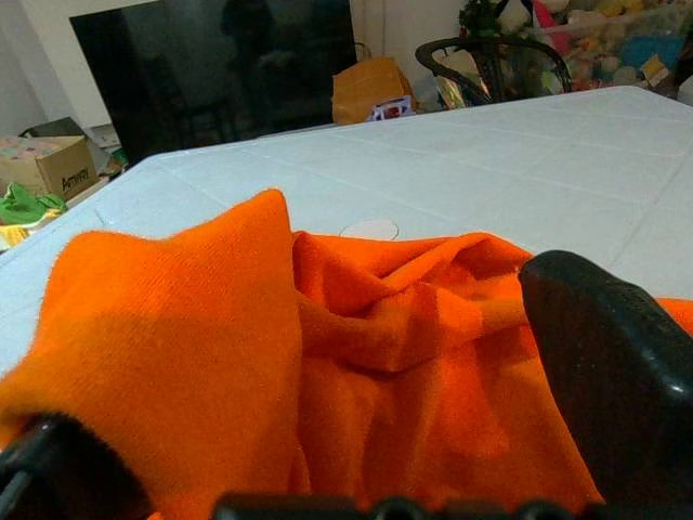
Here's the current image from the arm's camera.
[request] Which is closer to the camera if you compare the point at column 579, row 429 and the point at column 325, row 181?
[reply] Of the two, the point at column 579, row 429 and the point at column 325, row 181, the one nearest the camera is the point at column 579, row 429.
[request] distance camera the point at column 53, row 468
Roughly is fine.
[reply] The point at column 53, row 468 sits 6 centimetres from the camera.
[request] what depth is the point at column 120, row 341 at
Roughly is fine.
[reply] Along the camera's viewing axis, the point at column 120, row 341 is 6 centimetres out.
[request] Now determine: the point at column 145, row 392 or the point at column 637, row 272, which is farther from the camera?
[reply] Out of the point at column 145, row 392 and the point at column 637, row 272, the one further from the camera is the point at column 637, row 272.
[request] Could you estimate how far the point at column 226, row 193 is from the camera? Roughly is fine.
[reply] The point at column 226, row 193 sits 51 centimetres from the camera.
